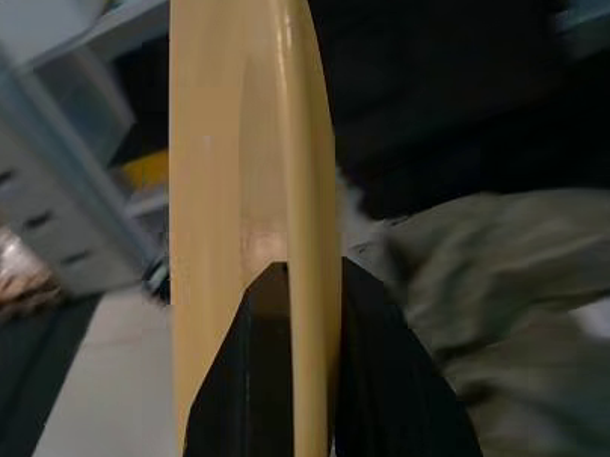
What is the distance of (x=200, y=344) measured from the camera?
205 mm

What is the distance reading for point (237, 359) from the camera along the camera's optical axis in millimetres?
75

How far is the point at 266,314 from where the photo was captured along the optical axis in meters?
0.081

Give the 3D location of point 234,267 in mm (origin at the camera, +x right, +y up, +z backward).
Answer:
(-21, -12, -188)

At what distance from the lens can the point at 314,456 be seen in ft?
0.230

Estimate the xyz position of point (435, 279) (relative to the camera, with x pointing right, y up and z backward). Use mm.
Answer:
(107, -42, -526)

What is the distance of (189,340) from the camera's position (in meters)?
0.212

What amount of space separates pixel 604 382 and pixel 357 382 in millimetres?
445

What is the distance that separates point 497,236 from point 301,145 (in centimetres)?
47.2

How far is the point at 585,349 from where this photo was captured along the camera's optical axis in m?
0.483

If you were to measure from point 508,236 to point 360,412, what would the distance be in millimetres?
471

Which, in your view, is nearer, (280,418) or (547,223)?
(280,418)

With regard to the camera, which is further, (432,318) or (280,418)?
(432,318)

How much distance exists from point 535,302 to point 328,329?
451mm

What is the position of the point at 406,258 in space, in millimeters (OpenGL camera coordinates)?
(89, -26, -559)

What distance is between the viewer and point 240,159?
0.581ft

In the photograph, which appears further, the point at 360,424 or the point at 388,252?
the point at 388,252

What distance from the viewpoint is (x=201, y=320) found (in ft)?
0.671

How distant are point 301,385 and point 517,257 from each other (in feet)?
1.512

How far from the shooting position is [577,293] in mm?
485

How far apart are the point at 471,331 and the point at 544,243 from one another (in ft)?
0.288
